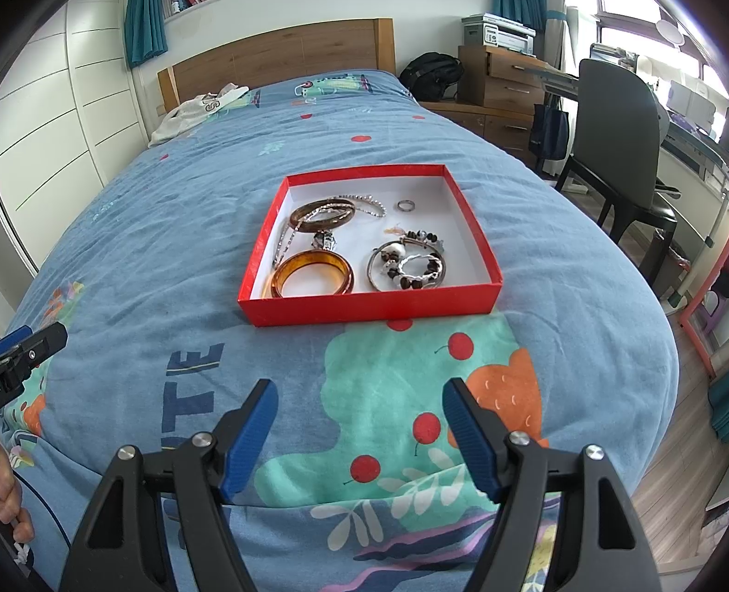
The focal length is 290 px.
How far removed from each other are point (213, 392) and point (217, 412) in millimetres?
17

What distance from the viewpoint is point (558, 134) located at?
46.16 inches

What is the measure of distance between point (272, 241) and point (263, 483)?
22.3cm

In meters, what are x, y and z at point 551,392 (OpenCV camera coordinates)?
(0.133, 0.066, 0.161)

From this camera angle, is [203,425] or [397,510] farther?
[203,425]

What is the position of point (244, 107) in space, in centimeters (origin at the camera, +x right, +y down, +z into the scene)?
(-59.5, -95.7, 110.5)

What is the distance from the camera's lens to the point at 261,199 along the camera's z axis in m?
0.359

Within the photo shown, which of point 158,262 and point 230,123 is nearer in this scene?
point 158,262

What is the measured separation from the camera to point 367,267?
0.855 ft

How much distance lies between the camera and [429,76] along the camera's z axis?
1.252 meters

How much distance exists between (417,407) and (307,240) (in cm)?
20.4

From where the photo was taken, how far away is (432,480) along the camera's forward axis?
142 mm

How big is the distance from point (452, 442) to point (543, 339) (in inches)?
4.15

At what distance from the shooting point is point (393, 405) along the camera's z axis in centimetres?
17.6

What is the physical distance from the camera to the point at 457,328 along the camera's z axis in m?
0.205

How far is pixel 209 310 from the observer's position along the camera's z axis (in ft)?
0.776

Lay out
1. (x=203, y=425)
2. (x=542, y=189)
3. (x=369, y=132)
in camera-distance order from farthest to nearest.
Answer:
(x=369, y=132) → (x=542, y=189) → (x=203, y=425)

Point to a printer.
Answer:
[497,30]
